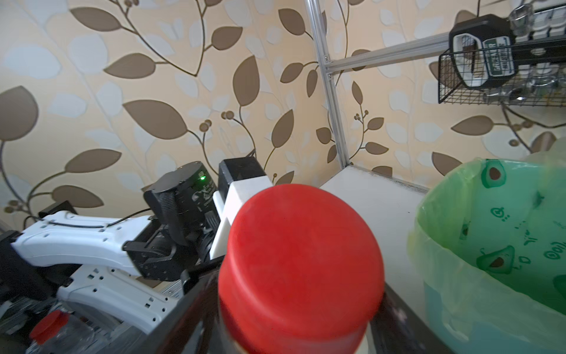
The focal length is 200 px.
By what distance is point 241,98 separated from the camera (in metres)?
0.68

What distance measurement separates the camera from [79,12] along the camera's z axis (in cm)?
45.4

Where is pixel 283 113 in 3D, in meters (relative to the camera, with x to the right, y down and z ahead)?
(-0.017, -0.217, 0.765)

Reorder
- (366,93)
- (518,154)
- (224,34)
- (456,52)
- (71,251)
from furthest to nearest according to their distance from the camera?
(366,93) > (224,34) > (518,154) > (456,52) > (71,251)

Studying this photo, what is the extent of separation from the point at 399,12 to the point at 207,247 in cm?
67.9

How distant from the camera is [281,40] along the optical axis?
69.6 centimetres

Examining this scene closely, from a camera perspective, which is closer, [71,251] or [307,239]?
[307,239]

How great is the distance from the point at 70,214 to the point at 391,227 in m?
0.72

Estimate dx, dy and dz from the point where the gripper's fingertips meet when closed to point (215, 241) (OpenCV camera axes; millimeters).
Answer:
(-65, 6, 81)

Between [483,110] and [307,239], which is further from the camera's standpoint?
[483,110]

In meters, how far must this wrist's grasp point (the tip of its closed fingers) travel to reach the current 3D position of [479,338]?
0.27

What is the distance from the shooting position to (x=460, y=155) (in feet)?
1.85

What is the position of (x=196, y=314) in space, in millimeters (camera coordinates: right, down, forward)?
(-36, 52, 79)

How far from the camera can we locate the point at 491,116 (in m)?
0.47

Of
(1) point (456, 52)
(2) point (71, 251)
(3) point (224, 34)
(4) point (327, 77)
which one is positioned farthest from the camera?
(4) point (327, 77)

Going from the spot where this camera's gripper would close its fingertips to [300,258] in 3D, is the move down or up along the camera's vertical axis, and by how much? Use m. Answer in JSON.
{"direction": "up", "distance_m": 0.024}

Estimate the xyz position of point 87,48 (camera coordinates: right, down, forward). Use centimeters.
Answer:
(-47.9, -27.7, 47.3)

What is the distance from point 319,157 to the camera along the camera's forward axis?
912 millimetres

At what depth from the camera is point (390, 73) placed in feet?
2.02

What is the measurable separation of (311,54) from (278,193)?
0.82m

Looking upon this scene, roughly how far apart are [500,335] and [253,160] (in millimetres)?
310

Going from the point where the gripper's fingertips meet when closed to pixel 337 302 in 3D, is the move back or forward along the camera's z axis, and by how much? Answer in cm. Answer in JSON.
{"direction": "back", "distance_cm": 3.4}

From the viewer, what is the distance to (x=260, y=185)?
0.510ft

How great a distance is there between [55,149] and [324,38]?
2.845 ft

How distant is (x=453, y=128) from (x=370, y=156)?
316 millimetres

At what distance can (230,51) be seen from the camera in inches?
24.61

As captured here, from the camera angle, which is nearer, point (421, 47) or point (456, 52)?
point (456, 52)
